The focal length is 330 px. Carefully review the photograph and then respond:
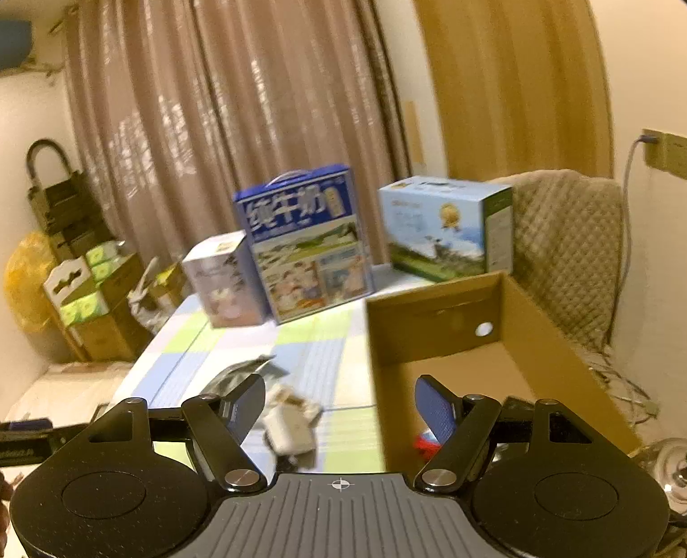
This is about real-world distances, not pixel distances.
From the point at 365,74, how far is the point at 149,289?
132.5 centimetres

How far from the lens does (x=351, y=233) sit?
673 mm

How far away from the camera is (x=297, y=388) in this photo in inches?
20.64

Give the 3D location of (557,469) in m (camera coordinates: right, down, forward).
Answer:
(0.044, 0.038, 0.050)

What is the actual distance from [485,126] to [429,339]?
530 millimetres

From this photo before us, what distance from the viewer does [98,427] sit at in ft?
0.20

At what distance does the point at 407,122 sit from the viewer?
3.454 ft

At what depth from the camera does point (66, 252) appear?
4.675ft

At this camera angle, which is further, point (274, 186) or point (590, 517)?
point (274, 186)

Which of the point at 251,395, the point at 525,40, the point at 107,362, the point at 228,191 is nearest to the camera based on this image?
the point at 251,395

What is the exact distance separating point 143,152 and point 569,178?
6.355 ft

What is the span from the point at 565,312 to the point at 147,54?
221.4cm

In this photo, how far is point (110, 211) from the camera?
68.82 inches

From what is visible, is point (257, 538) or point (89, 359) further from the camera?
point (89, 359)

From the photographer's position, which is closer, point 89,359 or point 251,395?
point 251,395

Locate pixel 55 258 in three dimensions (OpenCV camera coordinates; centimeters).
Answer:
(-152.6, -14.2, 130.0)

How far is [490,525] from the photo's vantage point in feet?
0.13

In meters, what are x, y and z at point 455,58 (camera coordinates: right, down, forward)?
(0.254, -0.510, 0.620)

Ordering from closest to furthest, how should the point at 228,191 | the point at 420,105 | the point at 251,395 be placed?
the point at 251,395
the point at 420,105
the point at 228,191

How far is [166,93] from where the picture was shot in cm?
139.8

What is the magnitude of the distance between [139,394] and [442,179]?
0.80m

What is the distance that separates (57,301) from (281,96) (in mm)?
1456

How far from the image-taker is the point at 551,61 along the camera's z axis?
58.1 cm
